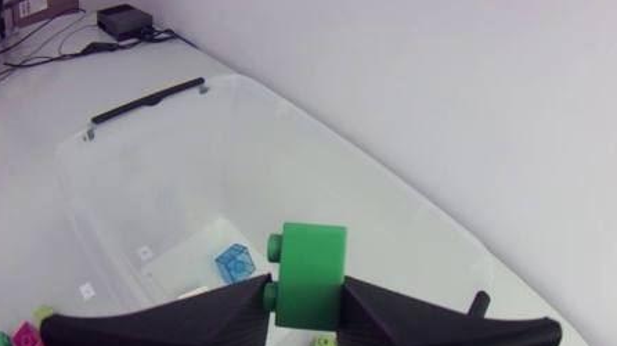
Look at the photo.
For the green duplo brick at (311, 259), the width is 1.9 cm.
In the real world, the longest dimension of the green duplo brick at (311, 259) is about 3.2 cm.
